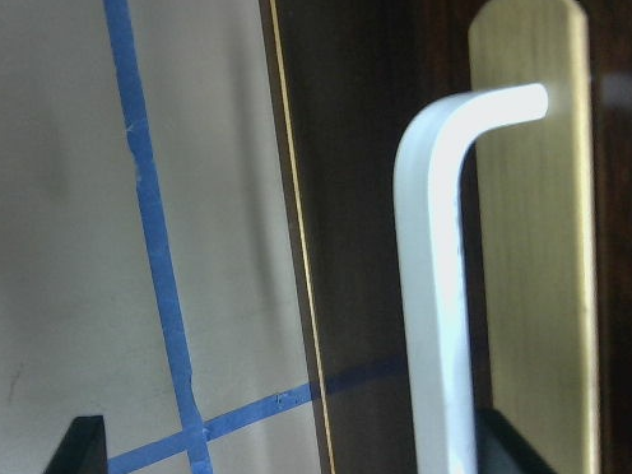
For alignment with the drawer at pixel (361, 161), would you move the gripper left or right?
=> right
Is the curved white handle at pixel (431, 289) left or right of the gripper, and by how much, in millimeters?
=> right by 30 mm
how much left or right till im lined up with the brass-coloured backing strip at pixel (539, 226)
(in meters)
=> right by 0.056 m
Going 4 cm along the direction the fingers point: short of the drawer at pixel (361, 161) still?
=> yes
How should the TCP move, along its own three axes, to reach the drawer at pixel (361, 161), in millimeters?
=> right by 32 mm, then up by 70 mm, then forward by 63 mm
